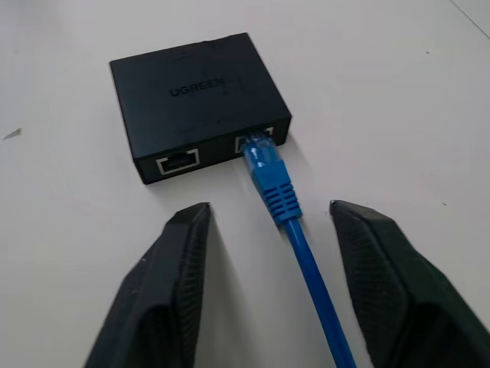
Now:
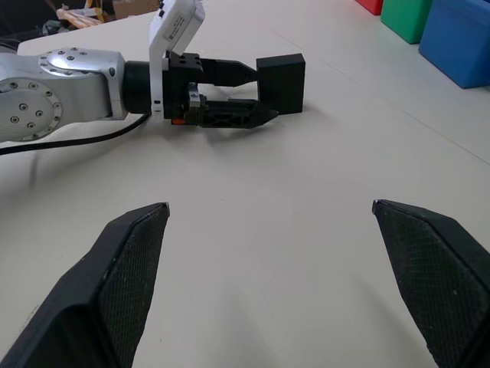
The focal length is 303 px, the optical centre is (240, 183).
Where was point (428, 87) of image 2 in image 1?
out of view
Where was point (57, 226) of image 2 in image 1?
out of view
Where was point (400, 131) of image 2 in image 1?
out of view
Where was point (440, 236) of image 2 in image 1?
on the gripper
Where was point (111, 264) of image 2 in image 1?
on the gripper
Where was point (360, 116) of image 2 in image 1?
out of view
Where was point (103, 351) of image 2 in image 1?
on the gripper
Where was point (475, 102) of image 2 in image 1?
out of view
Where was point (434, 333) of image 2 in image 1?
on the gripper
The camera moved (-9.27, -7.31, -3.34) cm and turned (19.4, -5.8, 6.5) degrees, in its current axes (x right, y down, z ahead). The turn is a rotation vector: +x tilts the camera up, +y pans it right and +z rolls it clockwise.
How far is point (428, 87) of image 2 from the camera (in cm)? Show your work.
Same point in image 1: out of view, so can't triangulate
Estimated depth ≈ 34.6 cm
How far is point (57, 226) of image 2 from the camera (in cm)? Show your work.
Same point in image 1: out of view, so can't triangulate
Estimated depth ≈ 24.1 cm
